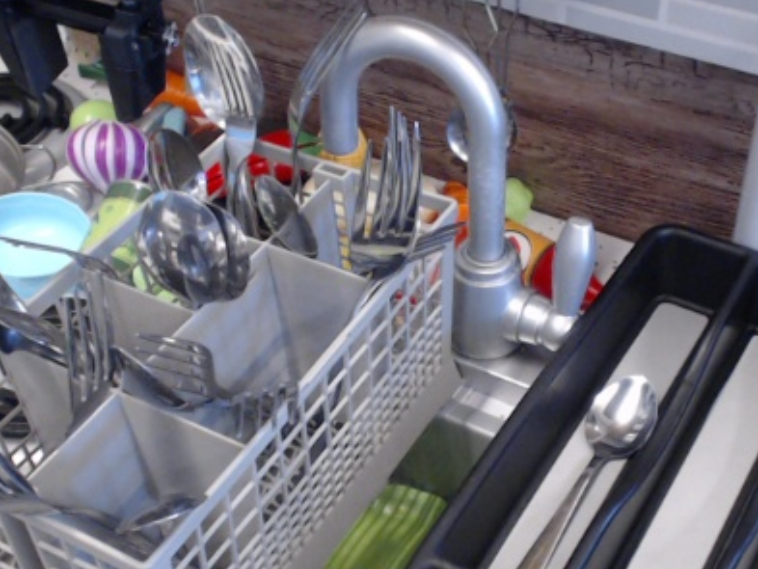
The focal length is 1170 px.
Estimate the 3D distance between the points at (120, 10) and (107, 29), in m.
0.01
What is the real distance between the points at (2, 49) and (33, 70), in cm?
1.7
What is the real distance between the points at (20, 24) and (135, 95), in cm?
6.1
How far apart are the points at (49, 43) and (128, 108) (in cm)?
5.8
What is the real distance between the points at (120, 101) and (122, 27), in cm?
3.9
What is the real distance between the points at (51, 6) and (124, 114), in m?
0.05
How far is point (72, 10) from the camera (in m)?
0.49
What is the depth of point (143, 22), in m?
0.49
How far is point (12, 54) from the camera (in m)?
0.52
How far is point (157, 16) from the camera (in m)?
0.48
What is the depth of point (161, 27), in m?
0.49
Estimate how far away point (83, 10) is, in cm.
49.4
